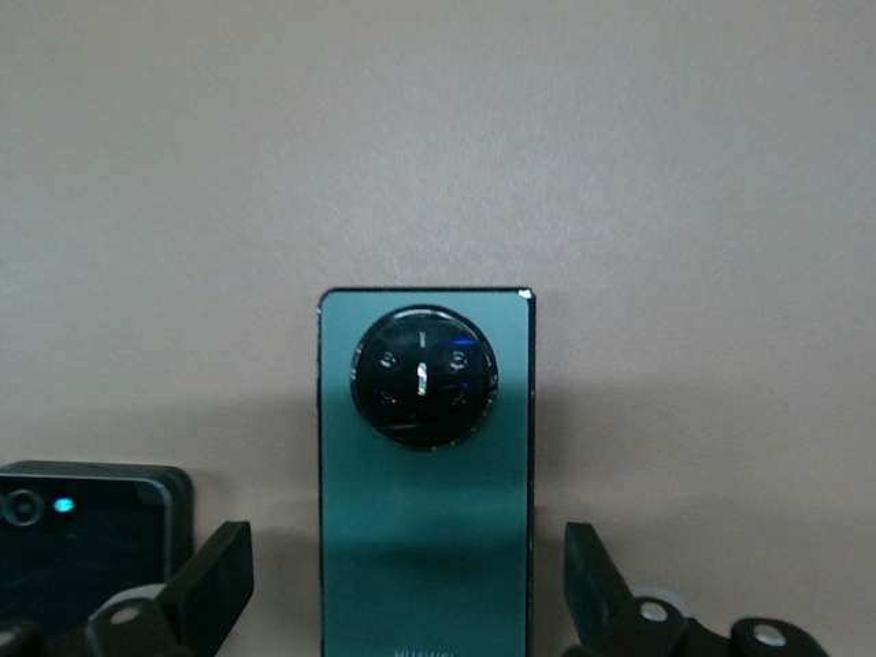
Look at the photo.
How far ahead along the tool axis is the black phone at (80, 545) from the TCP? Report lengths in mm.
around 10 mm

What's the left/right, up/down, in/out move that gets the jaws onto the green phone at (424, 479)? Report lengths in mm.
right by 5 mm, up by 16 mm, forward by 5 mm

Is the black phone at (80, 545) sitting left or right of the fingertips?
left

